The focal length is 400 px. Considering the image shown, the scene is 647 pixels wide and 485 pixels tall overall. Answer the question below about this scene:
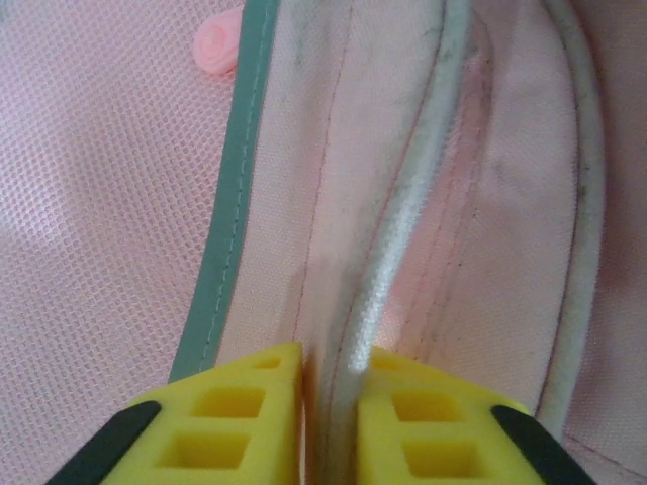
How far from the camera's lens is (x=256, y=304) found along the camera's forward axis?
13.3 centimetres

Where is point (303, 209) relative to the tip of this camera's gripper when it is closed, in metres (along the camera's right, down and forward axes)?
(-0.007, -0.040, 0.037)

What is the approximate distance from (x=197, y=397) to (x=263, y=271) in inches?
2.71

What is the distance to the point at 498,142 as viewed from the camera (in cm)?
13.3

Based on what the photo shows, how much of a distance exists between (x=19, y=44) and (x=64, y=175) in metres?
0.051

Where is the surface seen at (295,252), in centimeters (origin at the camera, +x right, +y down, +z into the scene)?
(-0.9, 0.4, 13.1)

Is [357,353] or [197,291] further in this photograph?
[197,291]

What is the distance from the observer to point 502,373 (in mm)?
123

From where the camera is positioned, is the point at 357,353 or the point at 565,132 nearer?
the point at 357,353

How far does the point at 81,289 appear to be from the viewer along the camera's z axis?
14.1 cm

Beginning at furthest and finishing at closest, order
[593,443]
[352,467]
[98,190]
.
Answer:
1. [98,190]
2. [593,443]
3. [352,467]

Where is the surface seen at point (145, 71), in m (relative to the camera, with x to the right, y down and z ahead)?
(-0.066, -0.063, 0.146)

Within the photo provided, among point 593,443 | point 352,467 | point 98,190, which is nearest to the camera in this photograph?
point 352,467

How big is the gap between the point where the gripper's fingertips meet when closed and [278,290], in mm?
41

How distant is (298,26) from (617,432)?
6.44 inches

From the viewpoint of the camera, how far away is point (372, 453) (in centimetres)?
5.3

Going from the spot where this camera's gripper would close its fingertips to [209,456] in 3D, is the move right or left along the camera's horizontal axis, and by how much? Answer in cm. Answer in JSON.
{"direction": "left", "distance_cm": 1.8}

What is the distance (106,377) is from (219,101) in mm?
106

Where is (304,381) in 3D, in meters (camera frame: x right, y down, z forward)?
(-0.004, 0.031, 0.086)

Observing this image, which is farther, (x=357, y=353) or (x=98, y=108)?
(x=98, y=108)

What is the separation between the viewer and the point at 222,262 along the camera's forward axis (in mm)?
137

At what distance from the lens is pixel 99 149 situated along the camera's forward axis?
14.5cm

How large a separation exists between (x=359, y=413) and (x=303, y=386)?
2.5 cm

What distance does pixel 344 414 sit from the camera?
0.072 meters

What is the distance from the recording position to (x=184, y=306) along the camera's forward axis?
0.454 ft

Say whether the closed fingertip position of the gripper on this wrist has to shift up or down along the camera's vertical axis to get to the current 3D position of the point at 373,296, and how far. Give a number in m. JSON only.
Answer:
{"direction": "up", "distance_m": 0.019}

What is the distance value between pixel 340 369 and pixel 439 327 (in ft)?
0.219
